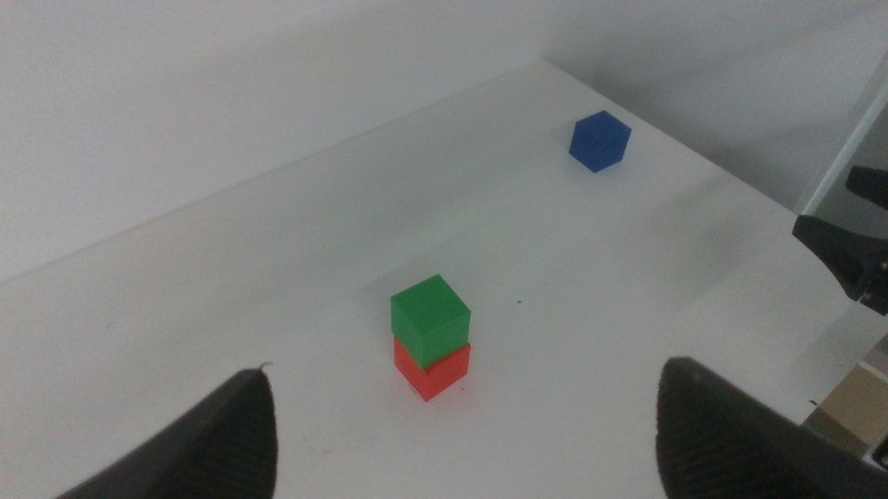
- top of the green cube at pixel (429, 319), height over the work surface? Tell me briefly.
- It reaches 11 cm.
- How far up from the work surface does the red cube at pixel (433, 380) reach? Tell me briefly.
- I'd say 5 cm.
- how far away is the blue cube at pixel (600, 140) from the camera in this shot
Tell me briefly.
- I'd estimate 77 cm.
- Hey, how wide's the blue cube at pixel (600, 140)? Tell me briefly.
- Around 7 cm across.
